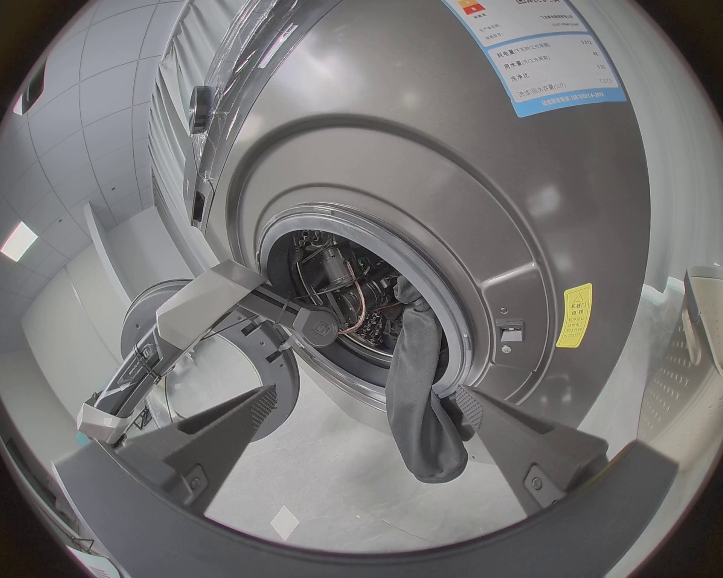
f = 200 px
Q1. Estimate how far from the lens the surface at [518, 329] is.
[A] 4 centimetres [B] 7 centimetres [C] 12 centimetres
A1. C

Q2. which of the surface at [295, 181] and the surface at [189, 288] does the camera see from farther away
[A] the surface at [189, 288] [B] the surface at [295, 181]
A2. A

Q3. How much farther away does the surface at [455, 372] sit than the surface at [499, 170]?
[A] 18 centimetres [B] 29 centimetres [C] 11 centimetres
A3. C

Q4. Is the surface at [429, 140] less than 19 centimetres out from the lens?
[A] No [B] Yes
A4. B

